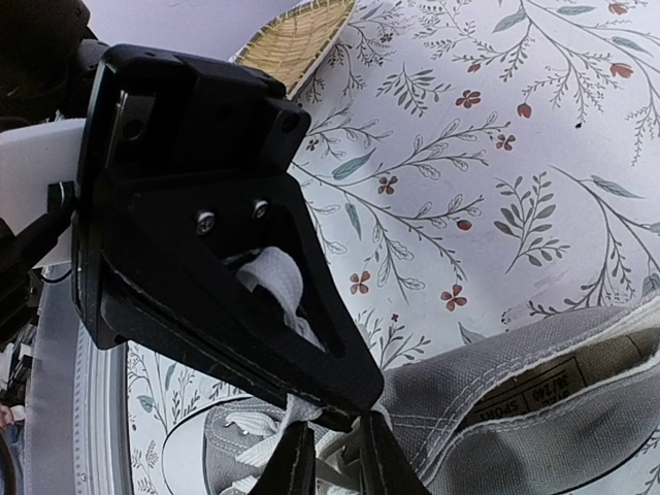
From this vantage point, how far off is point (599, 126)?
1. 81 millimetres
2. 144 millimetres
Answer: 2. 144 millimetres
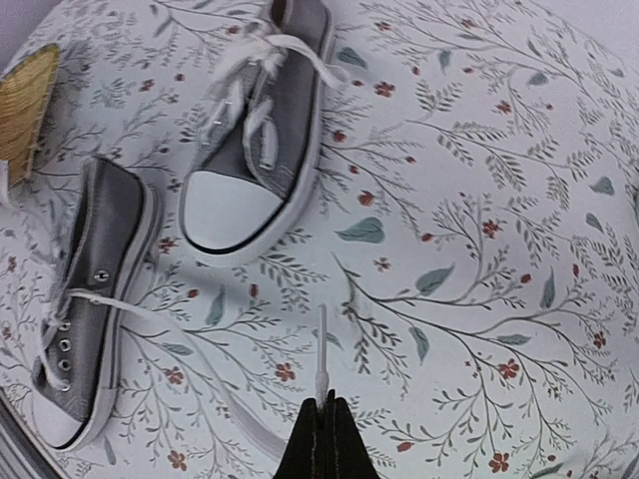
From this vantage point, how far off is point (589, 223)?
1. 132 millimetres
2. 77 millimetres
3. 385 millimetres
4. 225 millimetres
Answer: 4. 225 millimetres
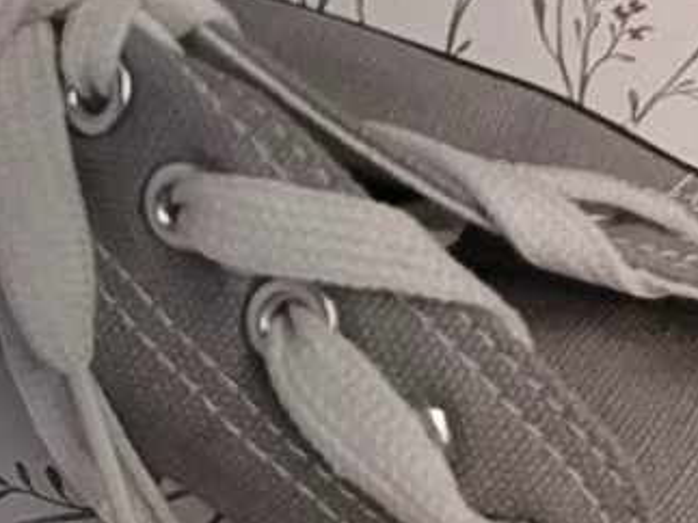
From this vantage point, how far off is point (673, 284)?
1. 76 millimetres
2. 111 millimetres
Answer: 1. 76 millimetres
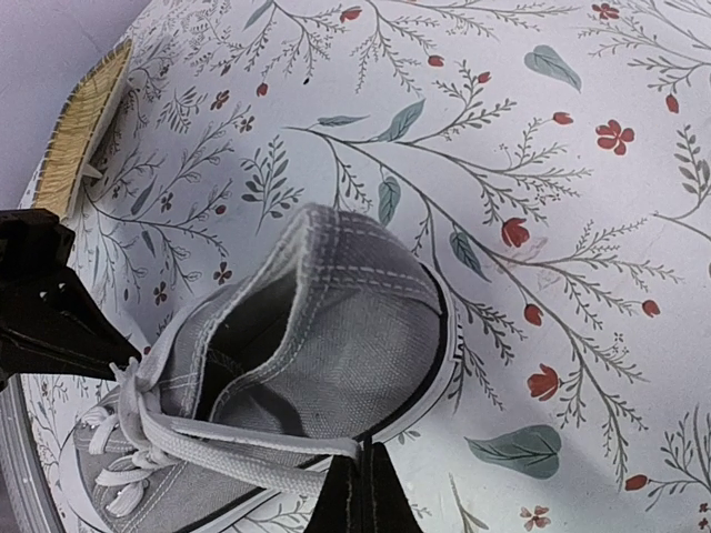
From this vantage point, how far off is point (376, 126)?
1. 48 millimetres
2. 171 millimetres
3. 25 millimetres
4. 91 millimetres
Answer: 2. 171 millimetres
